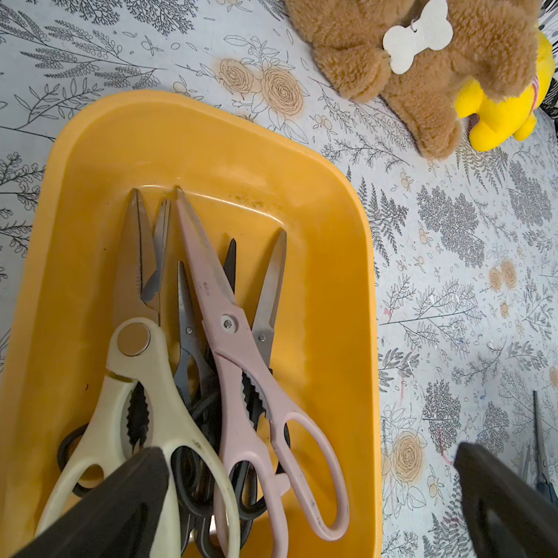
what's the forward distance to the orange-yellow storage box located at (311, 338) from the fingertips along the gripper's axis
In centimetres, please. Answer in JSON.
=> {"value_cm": 12.5}
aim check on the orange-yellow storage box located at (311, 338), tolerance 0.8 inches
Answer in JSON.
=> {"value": false}
